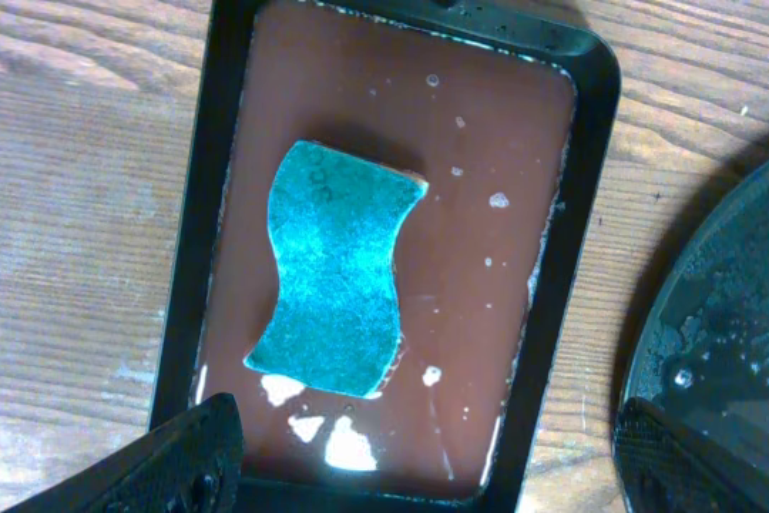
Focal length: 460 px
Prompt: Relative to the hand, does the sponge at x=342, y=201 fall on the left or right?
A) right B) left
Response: B

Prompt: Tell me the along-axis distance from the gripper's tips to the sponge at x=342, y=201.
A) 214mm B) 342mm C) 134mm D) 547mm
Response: C

